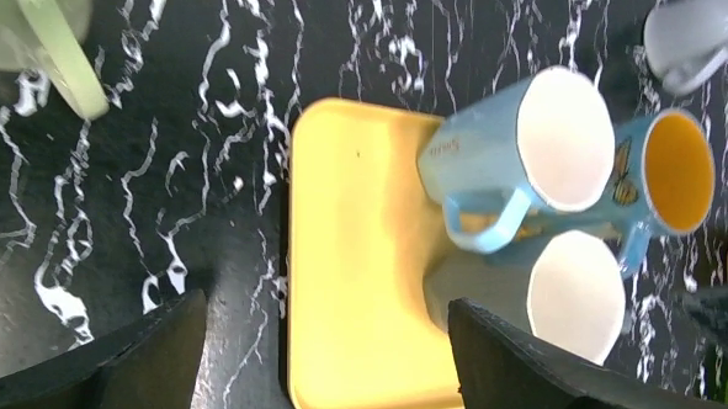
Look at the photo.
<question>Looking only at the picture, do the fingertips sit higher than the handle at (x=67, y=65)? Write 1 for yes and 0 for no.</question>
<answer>0</answer>
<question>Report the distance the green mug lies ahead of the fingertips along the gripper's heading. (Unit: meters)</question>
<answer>0.117 m</answer>
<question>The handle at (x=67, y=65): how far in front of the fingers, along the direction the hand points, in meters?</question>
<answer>0.120 m</answer>
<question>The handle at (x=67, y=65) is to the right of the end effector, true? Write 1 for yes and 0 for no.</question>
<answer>0</answer>
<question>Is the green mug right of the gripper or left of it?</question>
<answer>left</answer>
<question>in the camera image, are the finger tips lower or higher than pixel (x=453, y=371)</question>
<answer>higher</answer>
